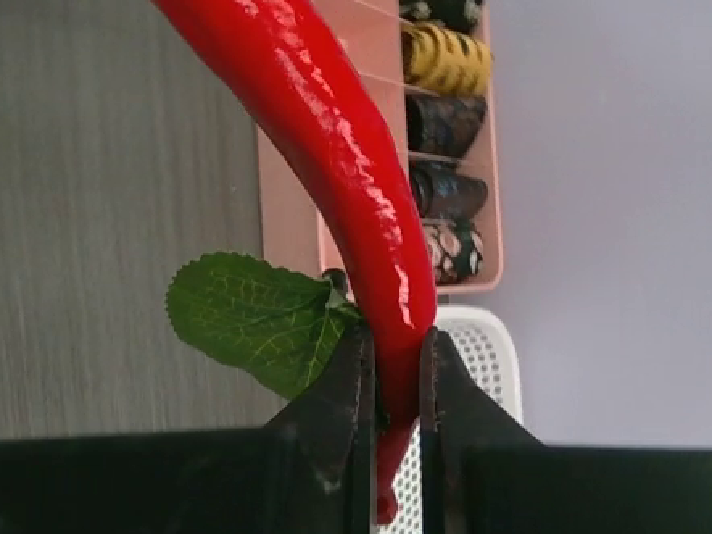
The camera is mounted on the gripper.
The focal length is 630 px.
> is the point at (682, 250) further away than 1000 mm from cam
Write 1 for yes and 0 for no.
0
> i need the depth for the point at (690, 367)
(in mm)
About 497 mm from the camera.
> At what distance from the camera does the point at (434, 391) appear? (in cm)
I'd estimate 10 cm.
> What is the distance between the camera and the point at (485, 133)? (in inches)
Its depth is about 24 in.
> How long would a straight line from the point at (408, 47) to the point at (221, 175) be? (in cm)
20 cm or so.
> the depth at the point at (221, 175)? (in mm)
I'd say 501 mm.
